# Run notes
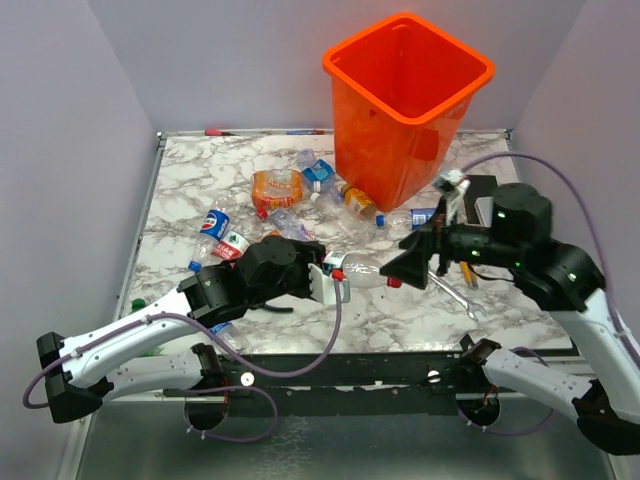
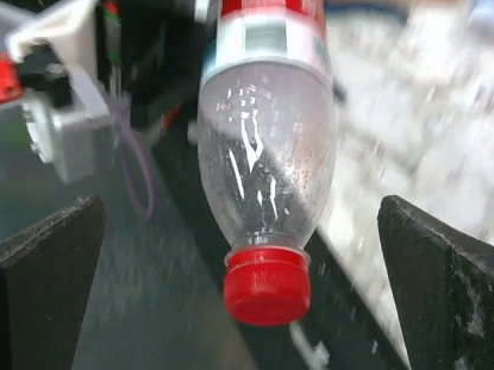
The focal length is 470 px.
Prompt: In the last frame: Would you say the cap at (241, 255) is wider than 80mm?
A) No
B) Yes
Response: A

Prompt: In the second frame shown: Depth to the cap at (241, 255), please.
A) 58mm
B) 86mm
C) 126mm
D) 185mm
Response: D

